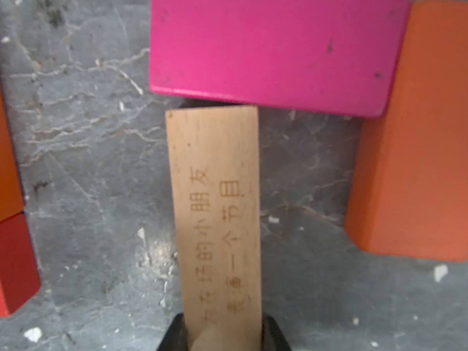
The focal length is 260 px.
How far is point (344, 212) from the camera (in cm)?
8.9
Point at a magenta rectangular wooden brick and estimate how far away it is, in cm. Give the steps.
Position in the image: (266, 37)
Edge pixels: (151, 25), (398, 50)
Size in the image = sqrt((398 - 151)^2 + (50 - 25)^2) = 248 px
Physical size ≈ 6.2 cm
Distance = focal length * physical size / size in the image = 260 * 6.2 / 248 = 6.5 cm
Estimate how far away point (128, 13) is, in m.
0.079
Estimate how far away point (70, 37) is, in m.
0.082
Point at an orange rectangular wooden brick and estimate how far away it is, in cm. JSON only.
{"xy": [430, 149], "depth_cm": 7.0}
